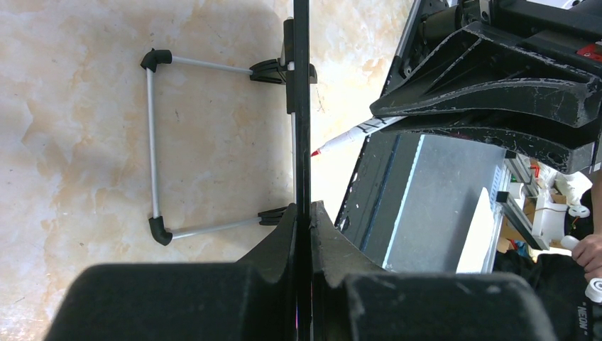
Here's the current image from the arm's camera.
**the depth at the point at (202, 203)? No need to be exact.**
28 cm

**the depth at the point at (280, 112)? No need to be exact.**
33 cm

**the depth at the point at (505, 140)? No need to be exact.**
18 cm

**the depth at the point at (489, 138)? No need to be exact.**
19 cm

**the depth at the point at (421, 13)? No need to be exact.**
50 cm

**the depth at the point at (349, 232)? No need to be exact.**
41 cm

